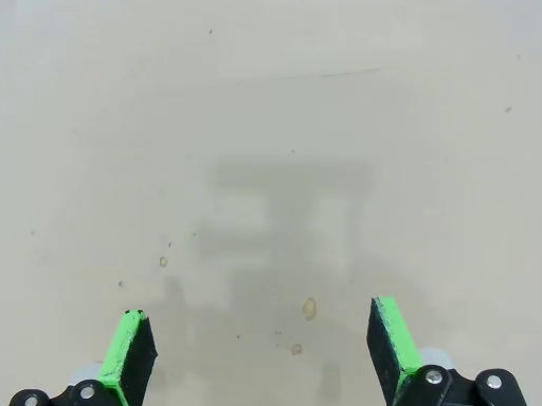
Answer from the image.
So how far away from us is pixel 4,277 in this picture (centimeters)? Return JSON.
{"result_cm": 18.2}
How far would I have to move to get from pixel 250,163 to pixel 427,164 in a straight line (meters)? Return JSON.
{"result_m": 0.093}
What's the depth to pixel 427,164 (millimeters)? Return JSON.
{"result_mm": 192}
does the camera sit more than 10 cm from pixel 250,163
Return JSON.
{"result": true}
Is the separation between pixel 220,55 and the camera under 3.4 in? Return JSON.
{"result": false}
